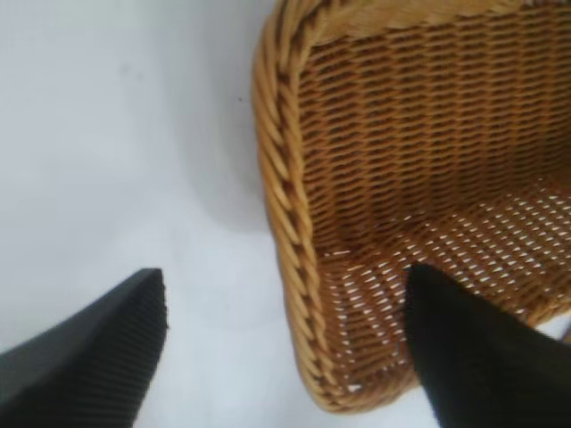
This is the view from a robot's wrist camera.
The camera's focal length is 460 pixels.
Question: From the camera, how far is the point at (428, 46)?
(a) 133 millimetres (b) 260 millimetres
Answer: (b)

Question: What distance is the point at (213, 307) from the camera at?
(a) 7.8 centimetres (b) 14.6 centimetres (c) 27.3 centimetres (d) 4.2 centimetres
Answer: (c)

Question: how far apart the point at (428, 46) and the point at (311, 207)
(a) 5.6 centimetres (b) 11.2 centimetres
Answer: (b)

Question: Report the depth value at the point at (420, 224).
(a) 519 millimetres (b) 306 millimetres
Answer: (b)

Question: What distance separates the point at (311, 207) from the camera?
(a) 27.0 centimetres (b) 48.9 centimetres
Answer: (a)

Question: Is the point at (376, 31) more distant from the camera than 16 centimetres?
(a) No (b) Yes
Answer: (b)

